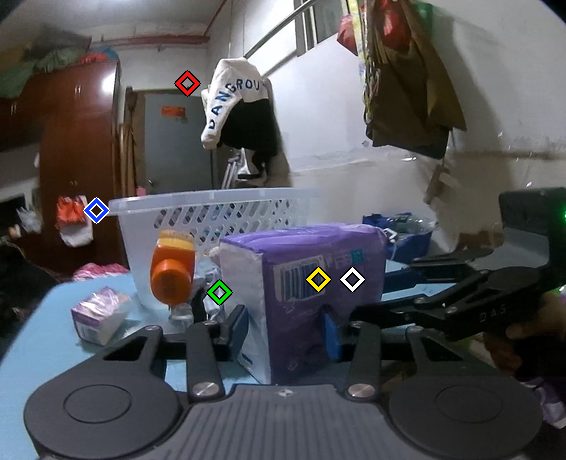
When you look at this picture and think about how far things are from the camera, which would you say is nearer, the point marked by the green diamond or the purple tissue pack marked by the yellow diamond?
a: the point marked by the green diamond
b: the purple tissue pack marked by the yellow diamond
b
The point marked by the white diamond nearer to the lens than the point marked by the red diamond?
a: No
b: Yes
b
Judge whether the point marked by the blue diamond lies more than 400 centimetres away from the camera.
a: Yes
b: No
b
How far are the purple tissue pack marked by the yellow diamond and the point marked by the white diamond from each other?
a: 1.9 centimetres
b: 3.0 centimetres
b
